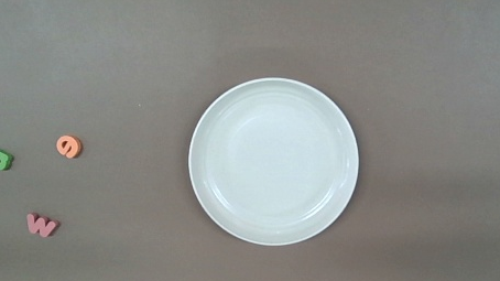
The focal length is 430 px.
**Question:** How wide is the plate from the gripper's point of view?
(A) 7.8 inches
(B) 27.5 inches
(C) 11.9 inches
(D) 18.1 inches
**Answer:** A

